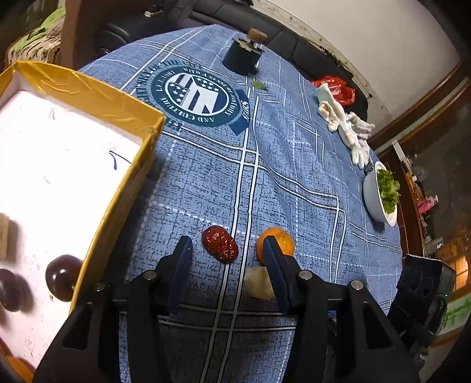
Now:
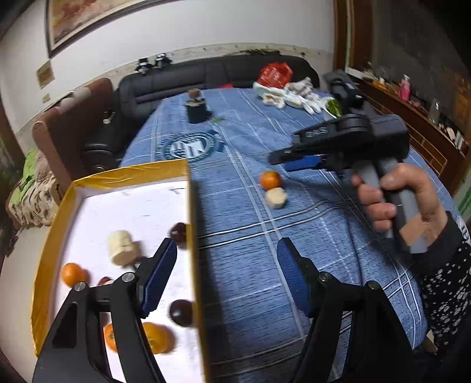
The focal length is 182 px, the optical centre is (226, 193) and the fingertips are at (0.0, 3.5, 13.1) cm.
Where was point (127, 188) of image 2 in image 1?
[61, 106]
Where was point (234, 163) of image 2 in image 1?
[242, 168]
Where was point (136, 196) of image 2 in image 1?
[60, 126]
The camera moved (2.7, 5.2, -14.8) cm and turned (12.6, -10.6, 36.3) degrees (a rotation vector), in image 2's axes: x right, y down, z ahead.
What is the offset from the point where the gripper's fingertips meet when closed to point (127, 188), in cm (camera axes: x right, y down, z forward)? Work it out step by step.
Match in image 1: (61, 106)
Lens distortion: too large to triangulate
Depth by eye ~ 28.3 cm
Right of the camera ~ -17.2 cm
Down from the camera ~ -0.7 cm
From the fingertips = (right, down, depth) - fingertips = (-17.2, -0.7, 28.3) - (0.0, 3.5, 13.1) = (-17.2, -4.2, 15.2) cm
Between the fingers? no
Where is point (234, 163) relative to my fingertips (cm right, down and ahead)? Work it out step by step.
Match in image 1: (242, 168)
Lens distortion: small
Without the rotation = (242, 168) rotated by (-12.6, 10.6, -36.3) degrees = (268, 190)
Shift in x = 268 - 234 = 34 px
Pixels from centre = 268 - 226 = 42 px
Depth = (focal length * move right - pixels from centre * move ahead) / shift = (182 * 2.7 - 42 * (-14.8)) / 34 = (491.4 - (-621.6)) / 34 = 1113 / 34 = 32.7 cm
Right of the camera = (x - centre x) * depth / focal length = (234 - 226) * 32.7 / 182 = 1.4 cm
Down from the camera = (y - centre y) * depth / focal length = (163 - 193) * 32.7 / 182 = -5.4 cm
From the fingertips = (right, down, depth) - fingertips = (1.4, -5.4, 32.7) - (0.0, 3.5, 13.1) = (1.4, -8.9, 19.6) cm
Between the fingers? no
